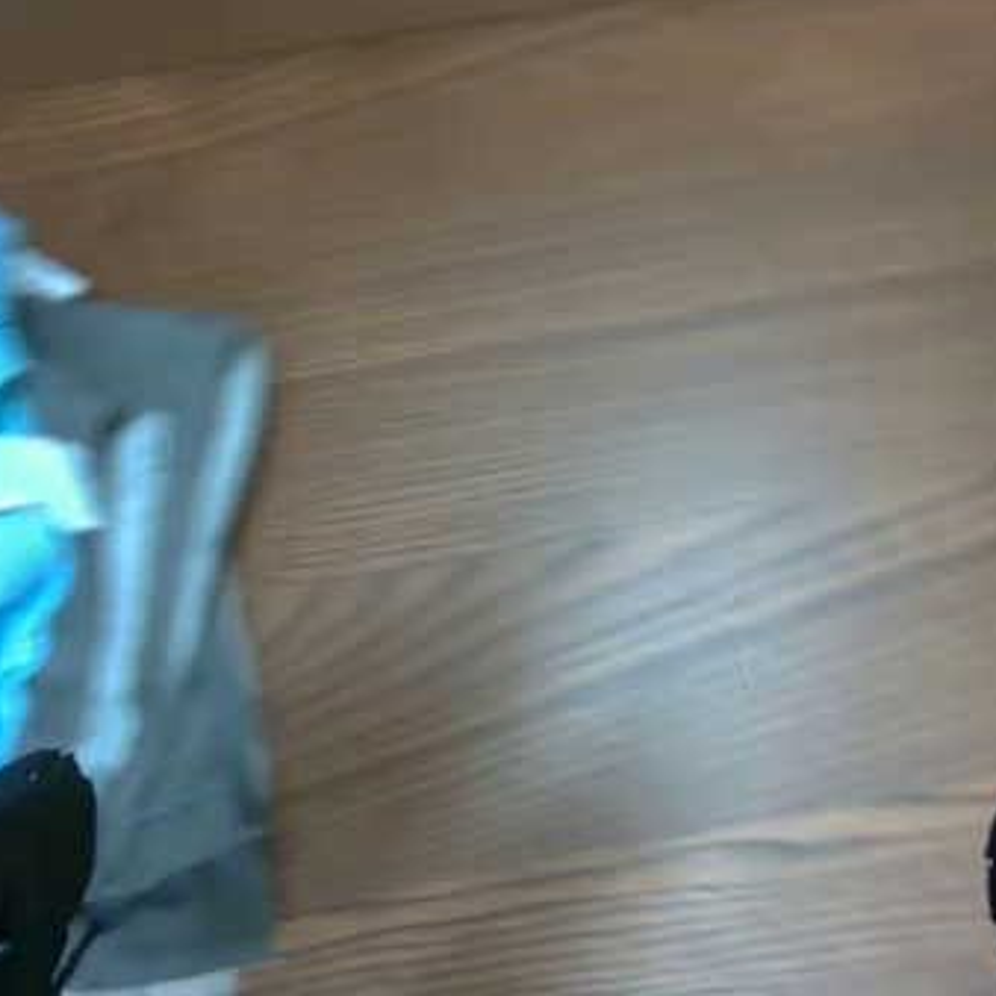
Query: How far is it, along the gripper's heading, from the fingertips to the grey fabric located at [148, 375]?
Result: 22.7 cm
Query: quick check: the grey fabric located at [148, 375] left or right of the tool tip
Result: Left
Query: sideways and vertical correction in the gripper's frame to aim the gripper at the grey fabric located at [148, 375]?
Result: Left 13.2 cm, down 4.0 cm
